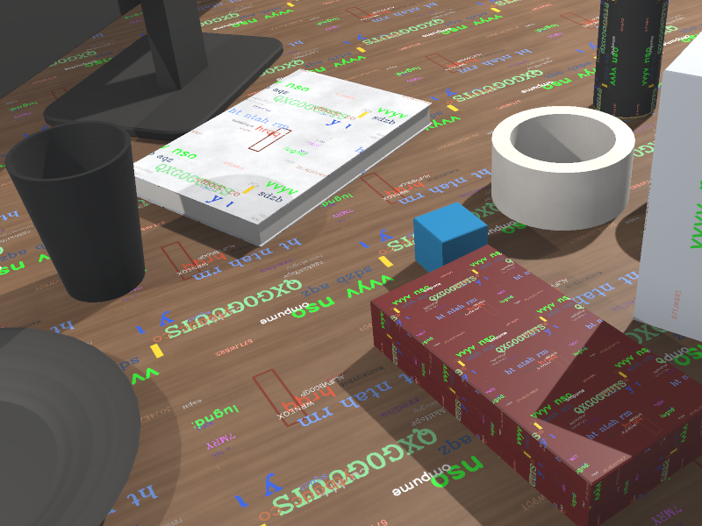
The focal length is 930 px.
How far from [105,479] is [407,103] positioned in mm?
445

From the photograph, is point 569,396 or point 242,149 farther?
point 242,149

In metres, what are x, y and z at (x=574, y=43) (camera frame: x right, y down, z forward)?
(0.224, -0.221, 0.937)

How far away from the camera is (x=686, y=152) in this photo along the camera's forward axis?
1.650ft

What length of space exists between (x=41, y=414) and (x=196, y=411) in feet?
0.30

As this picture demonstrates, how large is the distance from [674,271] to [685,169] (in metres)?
0.07

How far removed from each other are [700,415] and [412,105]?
16.49 inches

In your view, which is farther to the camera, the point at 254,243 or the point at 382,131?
the point at 382,131

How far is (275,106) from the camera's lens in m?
0.83

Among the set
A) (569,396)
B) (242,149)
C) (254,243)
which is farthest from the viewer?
(242,149)

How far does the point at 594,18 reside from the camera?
984 millimetres

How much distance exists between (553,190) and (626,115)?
0.593 feet

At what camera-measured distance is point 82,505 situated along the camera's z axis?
18.89 inches

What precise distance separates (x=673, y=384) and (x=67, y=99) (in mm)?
647

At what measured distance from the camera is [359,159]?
0.75m

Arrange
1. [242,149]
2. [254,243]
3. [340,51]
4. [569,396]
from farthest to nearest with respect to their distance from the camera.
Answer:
[340,51], [242,149], [254,243], [569,396]

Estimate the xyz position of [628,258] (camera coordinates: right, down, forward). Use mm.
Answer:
(190, -3, 637)

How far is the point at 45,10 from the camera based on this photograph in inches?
29.24

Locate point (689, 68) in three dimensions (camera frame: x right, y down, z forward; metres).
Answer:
(0.176, -0.101, 0.485)

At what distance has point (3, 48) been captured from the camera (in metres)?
0.71

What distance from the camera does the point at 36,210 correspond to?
0.60 meters

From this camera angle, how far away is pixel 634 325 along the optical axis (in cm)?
58.0

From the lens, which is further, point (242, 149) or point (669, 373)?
point (242, 149)
